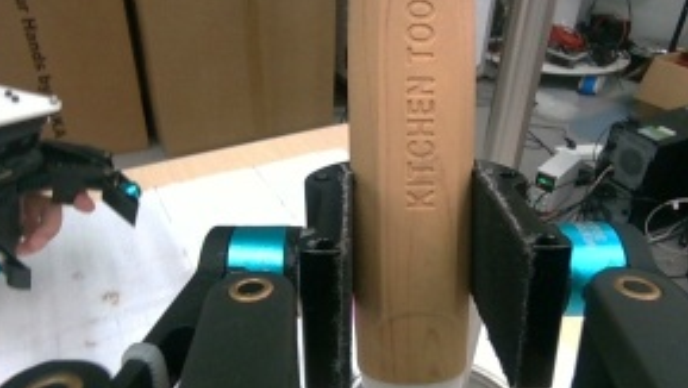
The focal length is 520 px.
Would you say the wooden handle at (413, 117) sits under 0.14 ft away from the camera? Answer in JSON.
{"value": false}
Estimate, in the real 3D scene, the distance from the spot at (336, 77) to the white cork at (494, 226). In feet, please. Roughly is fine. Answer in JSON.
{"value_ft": null}
